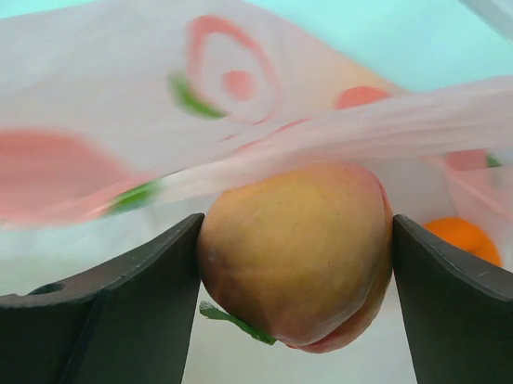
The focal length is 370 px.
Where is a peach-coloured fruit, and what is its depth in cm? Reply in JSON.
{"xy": [294, 243], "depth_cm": 10.5}
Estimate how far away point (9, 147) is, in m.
0.266
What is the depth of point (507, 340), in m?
0.064
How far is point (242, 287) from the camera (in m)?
0.106
